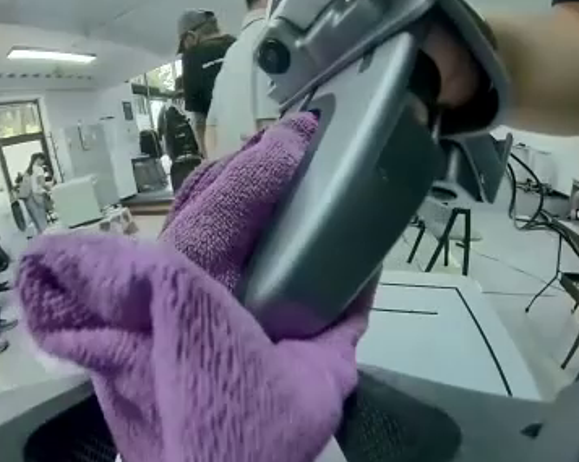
How far does the surface at x=60, y=132 lie from the point of view of this shot? Roughly is fine. Don't use digits.
=> ten feet
How far does the surface at x=101, y=135 lie from the point of view of this shot? Roughly is fine. Don't use digits.
=> thirteen feet
How far does the surface at x=75, y=65 lie from the point of view of this shot? Roughly is fine. Don't use digits.
=> ten feet
How far does the surface at x=13, y=156 lie from the point of view of this shot? Roughly is fine. Don't use digits.
=> nine feet
How far does the surface at x=120, y=46 lie from the point of view of this shot? Roughly is fine. Don't use digits.
=> nine feet
How far does the surface at x=161, y=198 lie from the point of view of this shot? Roughly is fine. Don't use digits.
=> fifteen feet
How far does the surface at x=0, y=216 lie from the point of view of this shot? Roughly is fine. Don't use digits.
=> seven feet
If you measured straight from the surface at x=161, y=198 to the surface at x=60, y=132 with a ruler, what would you get? Roughly is fine. Don't use digits.
=> eight feet
